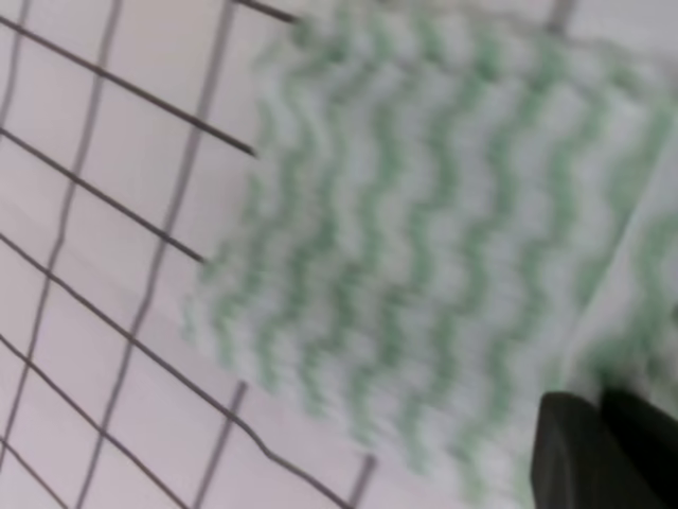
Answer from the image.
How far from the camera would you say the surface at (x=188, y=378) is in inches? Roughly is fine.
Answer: Approx. 9 inches.
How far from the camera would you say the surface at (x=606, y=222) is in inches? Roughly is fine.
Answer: Approx. 5 inches.
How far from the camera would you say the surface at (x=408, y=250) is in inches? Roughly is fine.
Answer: Approx. 6 inches.
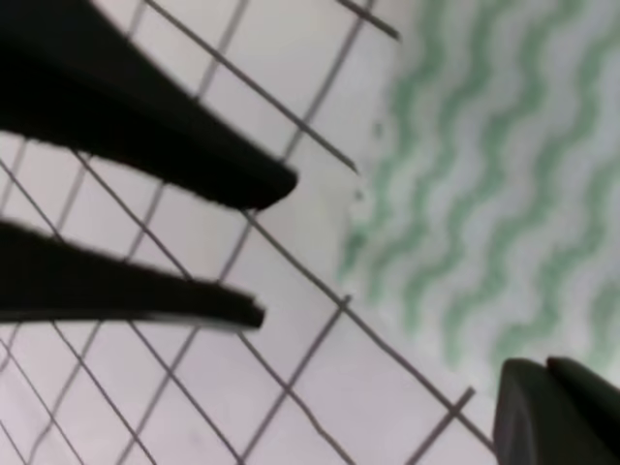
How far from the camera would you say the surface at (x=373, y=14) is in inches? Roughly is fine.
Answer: Approx. 7 inches.
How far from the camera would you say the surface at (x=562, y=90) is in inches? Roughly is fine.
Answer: Approx. 6 inches.
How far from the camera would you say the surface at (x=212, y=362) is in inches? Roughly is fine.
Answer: Approx. 9 inches.
